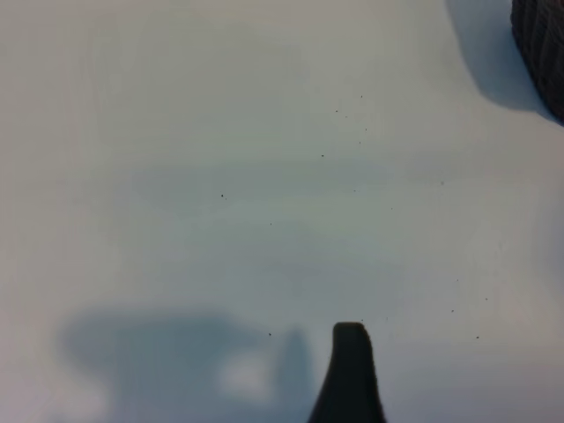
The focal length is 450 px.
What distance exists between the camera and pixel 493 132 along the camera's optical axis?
0.40m

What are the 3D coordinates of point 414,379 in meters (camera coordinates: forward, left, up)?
(0.297, -0.082, -0.117)

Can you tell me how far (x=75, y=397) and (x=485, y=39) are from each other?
463mm

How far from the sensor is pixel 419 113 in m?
0.41

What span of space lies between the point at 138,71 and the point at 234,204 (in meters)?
0.17

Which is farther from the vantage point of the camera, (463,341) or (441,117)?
(441,117)

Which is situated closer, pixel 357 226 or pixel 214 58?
pixel 357 226

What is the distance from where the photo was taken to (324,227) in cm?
35.0

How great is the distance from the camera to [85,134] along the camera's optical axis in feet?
1.29

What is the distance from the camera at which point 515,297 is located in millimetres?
325

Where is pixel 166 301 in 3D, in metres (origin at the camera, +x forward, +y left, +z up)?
(0.321, 0.085, -0.072)

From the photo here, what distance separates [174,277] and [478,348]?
8.51 inches

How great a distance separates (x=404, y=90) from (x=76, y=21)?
33.1 cm

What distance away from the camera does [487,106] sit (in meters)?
0.41

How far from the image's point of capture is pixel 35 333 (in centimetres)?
31.0

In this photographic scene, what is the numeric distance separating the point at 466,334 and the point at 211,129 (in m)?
0.26

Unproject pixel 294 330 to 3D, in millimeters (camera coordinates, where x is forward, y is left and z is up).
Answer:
(312, -5, -89)

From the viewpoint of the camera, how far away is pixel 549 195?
0.37 metres

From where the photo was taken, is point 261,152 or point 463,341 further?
point 261,152

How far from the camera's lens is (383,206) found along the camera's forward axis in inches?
14.16

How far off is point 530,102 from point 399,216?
0.574 feet
